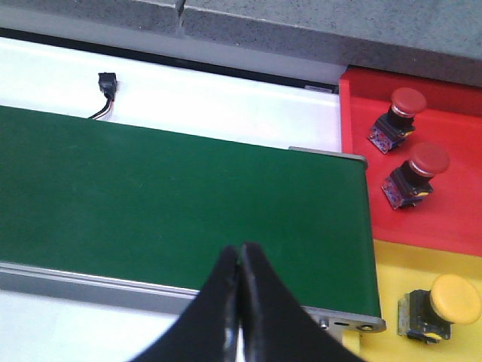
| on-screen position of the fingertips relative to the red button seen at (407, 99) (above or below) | Below. |
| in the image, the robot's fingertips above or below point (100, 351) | Above. |
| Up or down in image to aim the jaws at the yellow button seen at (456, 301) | Down. |
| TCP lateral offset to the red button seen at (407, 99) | 18 centimeters to the right. |
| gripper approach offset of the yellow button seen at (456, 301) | 13 centimeters. |
